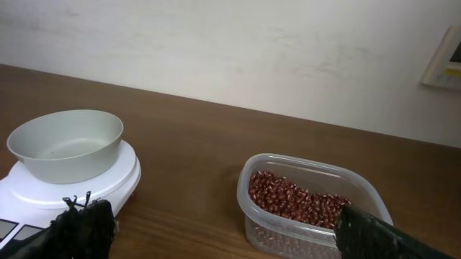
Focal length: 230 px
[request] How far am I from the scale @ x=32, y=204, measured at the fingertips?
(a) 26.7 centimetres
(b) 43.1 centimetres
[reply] a
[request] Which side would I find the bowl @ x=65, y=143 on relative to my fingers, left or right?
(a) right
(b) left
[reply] b
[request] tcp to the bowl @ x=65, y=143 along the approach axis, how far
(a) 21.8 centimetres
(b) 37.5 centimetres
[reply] a
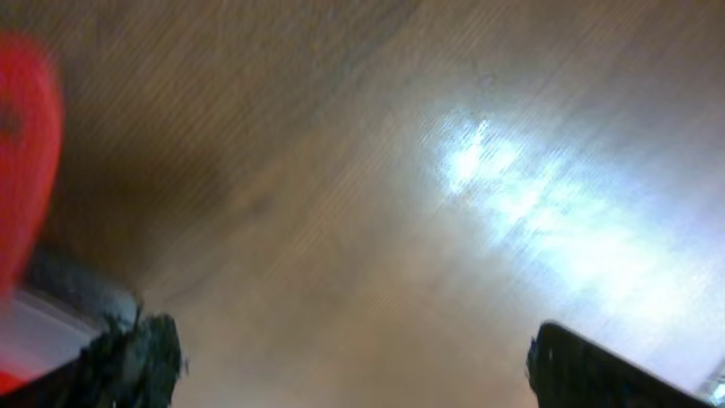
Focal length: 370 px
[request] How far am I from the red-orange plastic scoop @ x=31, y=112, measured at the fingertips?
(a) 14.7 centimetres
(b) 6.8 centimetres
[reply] a
